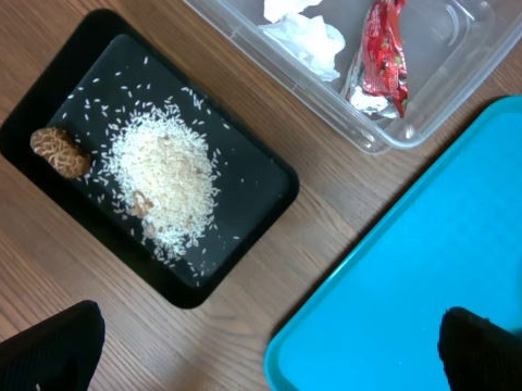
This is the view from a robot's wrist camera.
The teal tray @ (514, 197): how far in front of the fingers, along the direction the hand points? -> 26.4 cm
Is the teal tray left or right of the robot hand? -> right
